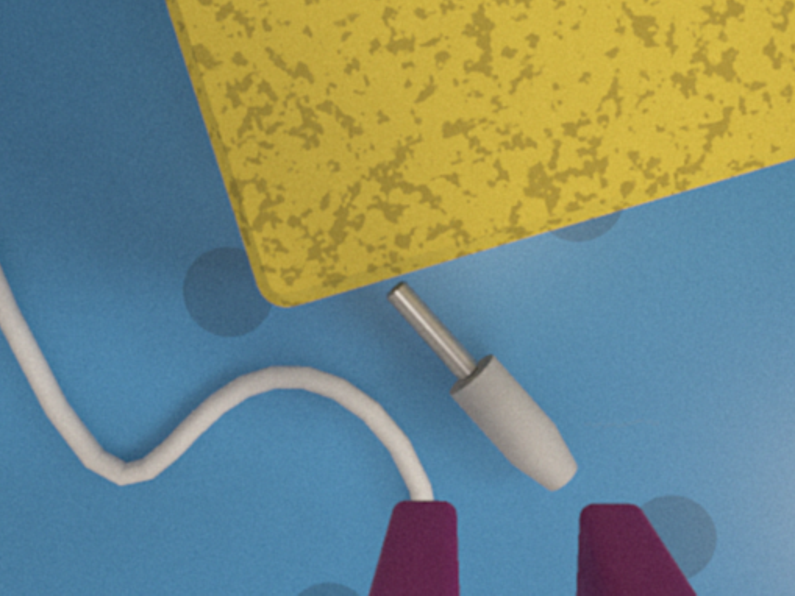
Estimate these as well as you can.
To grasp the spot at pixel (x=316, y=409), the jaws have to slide left.
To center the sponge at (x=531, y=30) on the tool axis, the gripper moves 0 cm right and 7 cm up.
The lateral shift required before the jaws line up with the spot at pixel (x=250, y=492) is 4 cm left.
